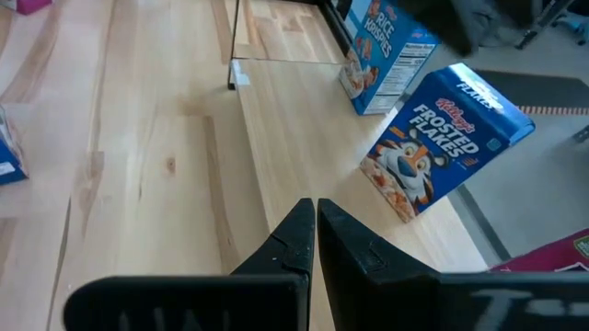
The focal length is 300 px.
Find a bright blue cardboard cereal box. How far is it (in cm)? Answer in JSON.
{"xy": [456, 124], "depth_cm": 20.9}
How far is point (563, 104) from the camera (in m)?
2.439
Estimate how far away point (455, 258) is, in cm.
27.0
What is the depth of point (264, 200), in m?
0.256
